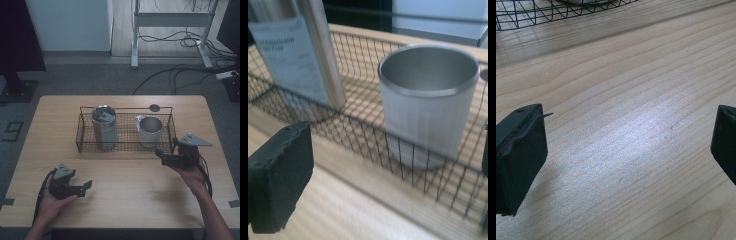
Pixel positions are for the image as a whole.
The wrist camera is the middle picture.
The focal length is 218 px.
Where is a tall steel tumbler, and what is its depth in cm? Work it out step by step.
Pixel: (294, 49)
Edges: (264, 60), (330, 44)
Size in pixels = √((330 - 264)² + (60 - 44)²) = 68 px
True size ≈ 7.8 cm
Depth = focal length × true size / size in pixels = 218 × 7.8 / 68 = 25.0 cm
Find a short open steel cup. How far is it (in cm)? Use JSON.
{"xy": [427, 98], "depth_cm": 16.8}
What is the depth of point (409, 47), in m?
0.223
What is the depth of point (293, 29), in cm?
22.0
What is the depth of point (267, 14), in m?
0.207
